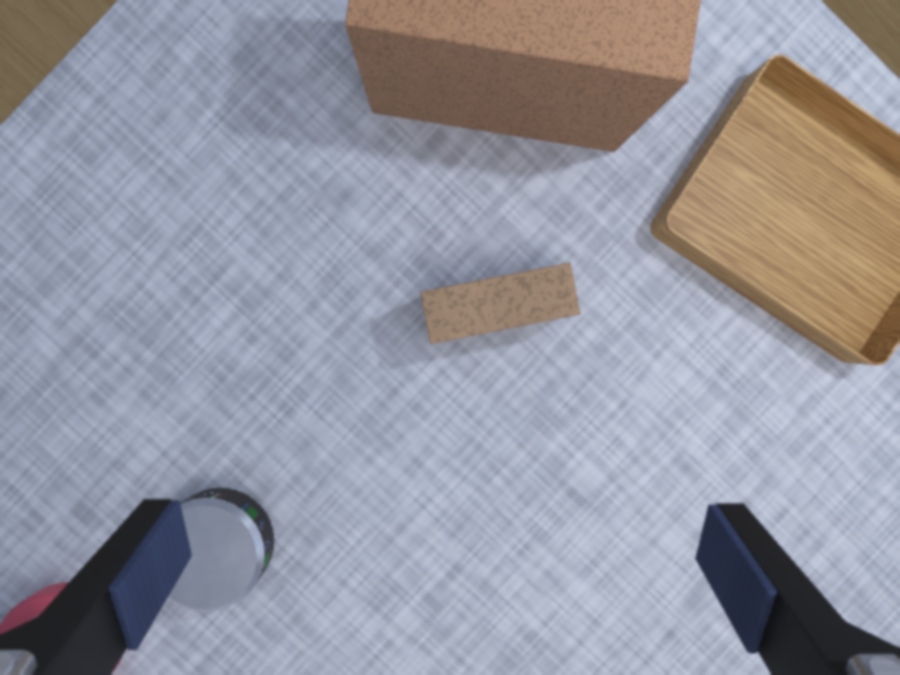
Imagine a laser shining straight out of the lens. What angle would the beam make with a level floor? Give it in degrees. 88
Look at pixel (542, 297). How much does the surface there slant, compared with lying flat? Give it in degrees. 0
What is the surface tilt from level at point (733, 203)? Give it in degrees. 0
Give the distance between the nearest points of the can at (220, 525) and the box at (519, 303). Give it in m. 0.186
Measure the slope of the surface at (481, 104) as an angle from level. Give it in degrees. 90
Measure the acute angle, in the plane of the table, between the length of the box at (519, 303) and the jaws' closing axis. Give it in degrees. 12
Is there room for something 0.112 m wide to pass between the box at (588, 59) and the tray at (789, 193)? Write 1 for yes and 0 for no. 0
